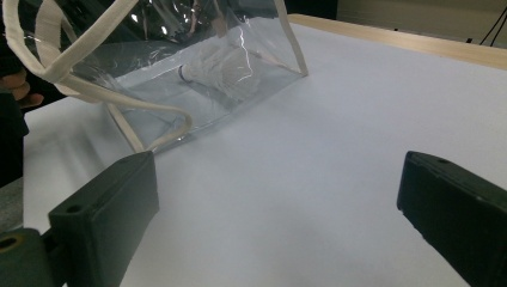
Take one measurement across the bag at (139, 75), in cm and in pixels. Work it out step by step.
True span: about 29.3 cm
Opposite edges: (37, 75), (303, 75)
Span in pixels = 303 - 37 = 266 px
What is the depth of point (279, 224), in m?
0.20
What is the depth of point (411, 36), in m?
0.45
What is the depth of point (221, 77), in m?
0.40
